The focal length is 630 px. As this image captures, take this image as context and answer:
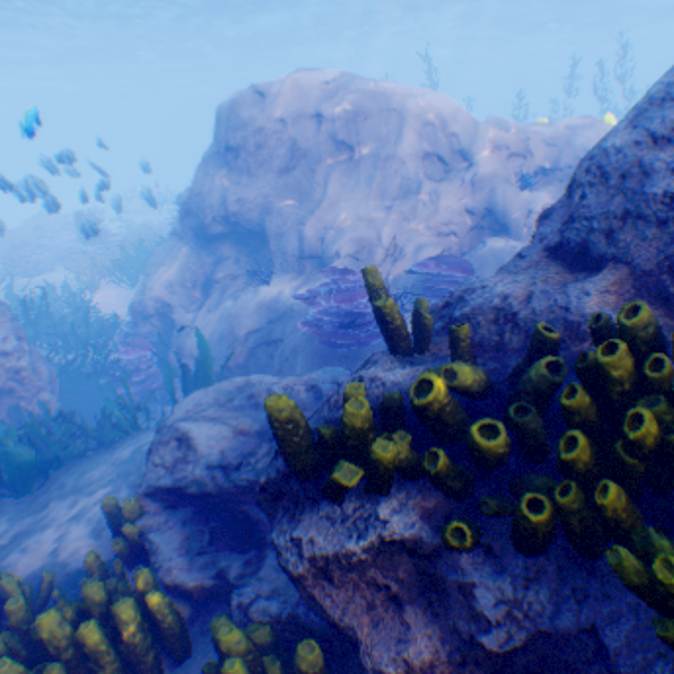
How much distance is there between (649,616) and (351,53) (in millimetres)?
60606

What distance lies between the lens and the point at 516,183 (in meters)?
11.7

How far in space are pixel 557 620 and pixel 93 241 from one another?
74.3 ft

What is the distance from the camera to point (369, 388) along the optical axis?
152 inches

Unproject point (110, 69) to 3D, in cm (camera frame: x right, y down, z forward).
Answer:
(-2186, -2613, 5942)

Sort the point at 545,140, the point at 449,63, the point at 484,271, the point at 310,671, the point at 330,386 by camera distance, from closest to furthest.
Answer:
the point at 310,671
the point at 330,386
the point at 484,271
the point at 545,140
the point at 449,63

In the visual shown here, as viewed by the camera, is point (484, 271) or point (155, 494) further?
point (484, 271)

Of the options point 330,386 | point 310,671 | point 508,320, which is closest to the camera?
point 310,671

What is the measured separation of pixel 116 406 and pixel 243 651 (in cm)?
590

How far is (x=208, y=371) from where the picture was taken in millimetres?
9119

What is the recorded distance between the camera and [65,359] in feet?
42.6

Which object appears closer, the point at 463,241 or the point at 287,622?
the point at 287,622

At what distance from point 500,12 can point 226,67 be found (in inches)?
1213

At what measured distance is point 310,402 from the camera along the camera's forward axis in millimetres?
6137

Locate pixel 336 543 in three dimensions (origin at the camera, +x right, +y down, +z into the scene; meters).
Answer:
(0.00, 1.05, 3.35)

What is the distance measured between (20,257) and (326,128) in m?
17.0

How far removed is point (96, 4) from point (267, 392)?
120 ft

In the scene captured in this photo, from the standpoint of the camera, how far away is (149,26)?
134 ft

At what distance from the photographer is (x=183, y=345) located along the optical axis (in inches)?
503

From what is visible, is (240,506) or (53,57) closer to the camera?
(240,506)

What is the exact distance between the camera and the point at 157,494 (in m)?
5.50

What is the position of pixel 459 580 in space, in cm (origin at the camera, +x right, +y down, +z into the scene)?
(61, 118, 319)

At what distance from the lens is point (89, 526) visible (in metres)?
6.29
